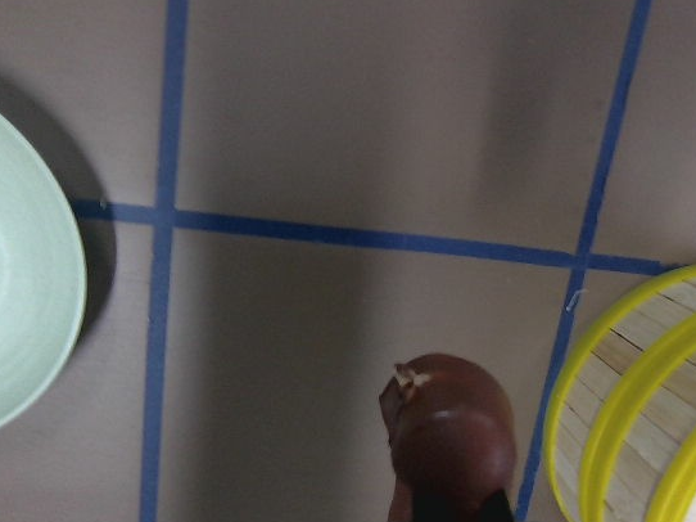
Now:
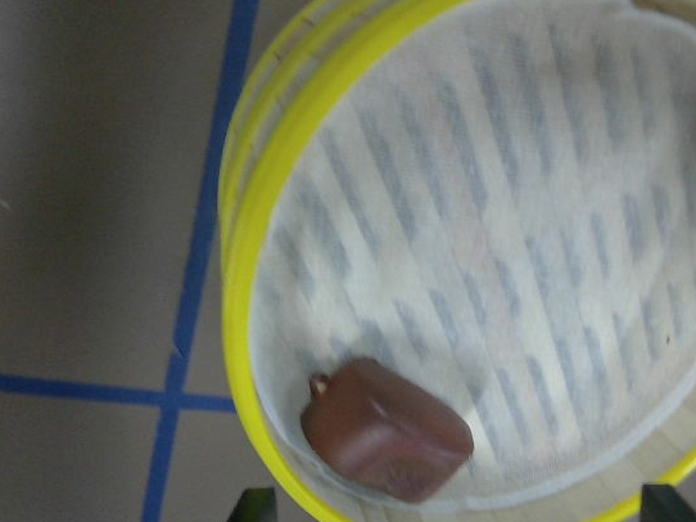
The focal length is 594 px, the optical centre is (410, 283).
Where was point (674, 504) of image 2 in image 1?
on the gripper
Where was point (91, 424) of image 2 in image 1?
out of view
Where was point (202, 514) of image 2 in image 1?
out of view
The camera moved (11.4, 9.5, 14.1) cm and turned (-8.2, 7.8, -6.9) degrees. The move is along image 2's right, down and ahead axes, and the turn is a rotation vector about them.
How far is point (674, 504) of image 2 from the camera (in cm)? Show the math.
Same point in image 1: it moves with the camera, so can't triangulate
Depth ~ 13.2 cm
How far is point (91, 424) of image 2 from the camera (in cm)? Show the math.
Same point in image 1: out of view, so can't triangulate
Depth ~ 31.0 cm
